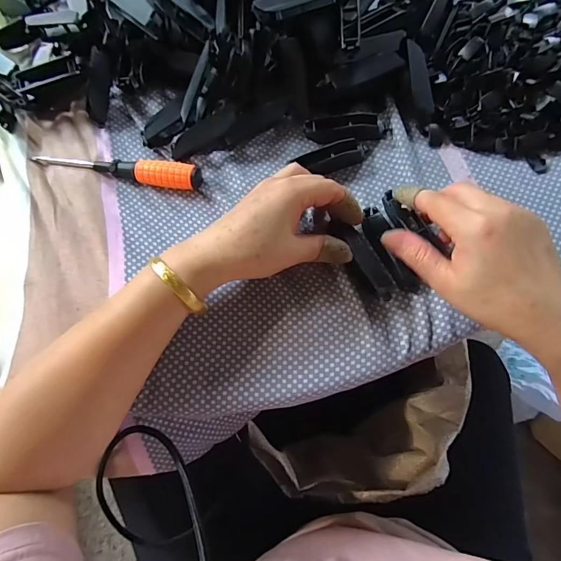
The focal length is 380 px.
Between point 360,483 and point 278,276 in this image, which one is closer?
point 278,276

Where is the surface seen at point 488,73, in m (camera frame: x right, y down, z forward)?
(0.180, -0.180, 0.330)

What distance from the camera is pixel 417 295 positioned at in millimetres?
301

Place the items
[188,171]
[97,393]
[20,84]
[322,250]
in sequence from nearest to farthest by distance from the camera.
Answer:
[97,393]
[322,250]
[188,171]
[20,84]

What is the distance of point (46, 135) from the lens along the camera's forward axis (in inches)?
14.27

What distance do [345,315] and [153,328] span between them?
143mm

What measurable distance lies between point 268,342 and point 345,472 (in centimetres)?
31.6

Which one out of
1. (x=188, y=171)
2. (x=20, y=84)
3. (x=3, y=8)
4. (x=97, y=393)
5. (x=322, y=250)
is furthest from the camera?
(x=3, y=8)

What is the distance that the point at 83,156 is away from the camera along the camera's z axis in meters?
0.349

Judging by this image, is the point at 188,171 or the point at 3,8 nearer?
the point at 188,171

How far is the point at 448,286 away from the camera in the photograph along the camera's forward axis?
0.250 m

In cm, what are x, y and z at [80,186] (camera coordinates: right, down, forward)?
(-17.9, -8.4, 34.0)

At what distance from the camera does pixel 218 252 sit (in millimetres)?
246

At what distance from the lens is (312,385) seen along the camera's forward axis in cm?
28.4

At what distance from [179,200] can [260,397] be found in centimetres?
18.3

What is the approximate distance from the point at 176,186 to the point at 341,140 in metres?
0.149

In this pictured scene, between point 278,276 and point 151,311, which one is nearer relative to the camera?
point 151,311

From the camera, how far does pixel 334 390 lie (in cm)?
28.5

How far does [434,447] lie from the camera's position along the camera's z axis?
1.483 feet

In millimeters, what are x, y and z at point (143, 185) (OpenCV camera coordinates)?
(-123, -86, 341)

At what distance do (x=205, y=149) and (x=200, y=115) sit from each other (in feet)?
0.110

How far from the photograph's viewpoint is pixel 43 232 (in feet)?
1.076

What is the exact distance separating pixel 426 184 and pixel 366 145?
6.4 cm
